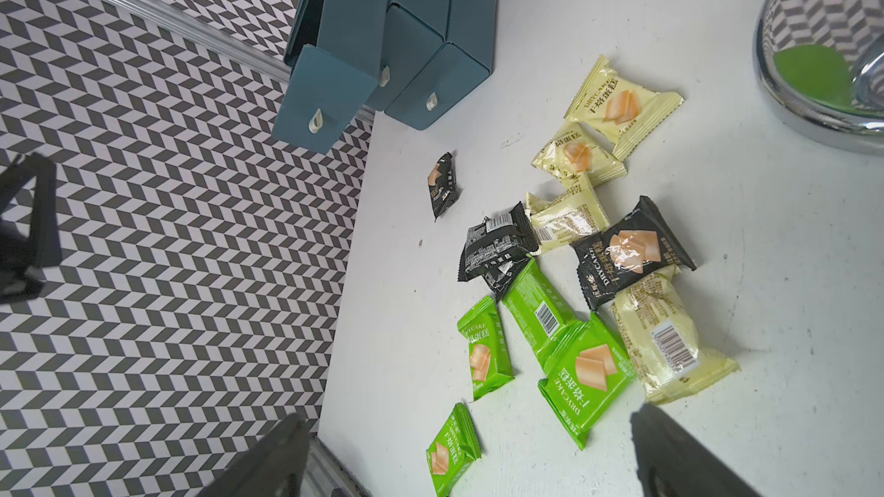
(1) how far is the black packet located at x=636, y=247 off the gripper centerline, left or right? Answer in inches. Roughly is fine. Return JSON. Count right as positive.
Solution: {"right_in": 5}
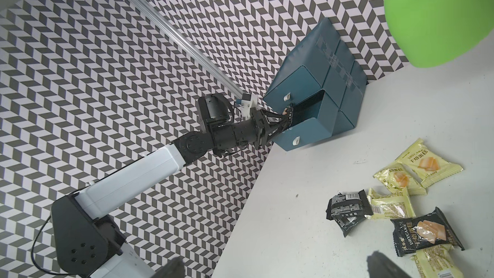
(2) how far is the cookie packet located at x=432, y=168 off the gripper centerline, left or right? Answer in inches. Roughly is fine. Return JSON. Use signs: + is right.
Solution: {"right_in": 10}
